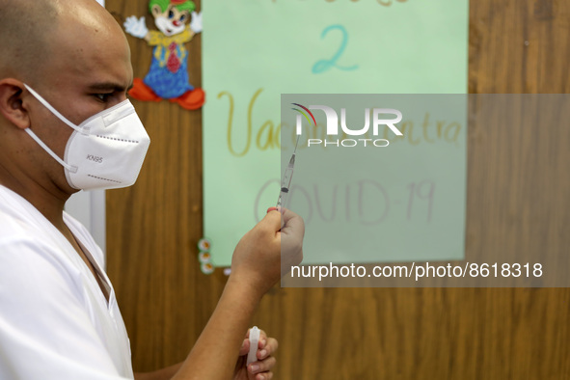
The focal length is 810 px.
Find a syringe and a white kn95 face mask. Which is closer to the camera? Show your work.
Syringe: pixel (286, 180), depth: about 104.6 cm
White kn95 face mask: pixel (101, 148), depth: about 84.1 cm
Compare the depths: 84.1 < 104.6
Closer: white kn95 face mask
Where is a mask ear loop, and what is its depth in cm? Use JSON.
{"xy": [40, 142], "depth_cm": 81.1}
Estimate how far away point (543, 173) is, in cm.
112.4
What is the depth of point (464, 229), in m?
1.11
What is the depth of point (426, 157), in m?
1.09
